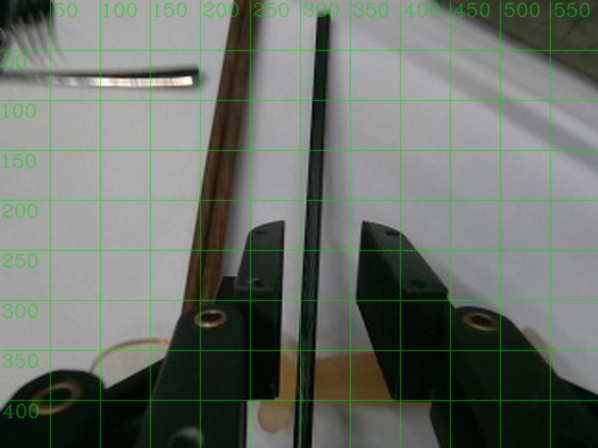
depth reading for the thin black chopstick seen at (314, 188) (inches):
6.0
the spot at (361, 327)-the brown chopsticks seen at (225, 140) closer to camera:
spot at (361, 327)
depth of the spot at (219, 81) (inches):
6.9
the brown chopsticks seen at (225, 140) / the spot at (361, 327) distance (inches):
3.5
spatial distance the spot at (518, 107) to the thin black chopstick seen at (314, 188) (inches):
3.2
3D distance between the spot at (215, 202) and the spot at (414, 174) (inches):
2.9
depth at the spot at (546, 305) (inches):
5.0
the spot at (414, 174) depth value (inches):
5.9
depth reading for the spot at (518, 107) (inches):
6.1
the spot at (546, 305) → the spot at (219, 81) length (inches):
5.8
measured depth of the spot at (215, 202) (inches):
6.0
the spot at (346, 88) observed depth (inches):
6.7
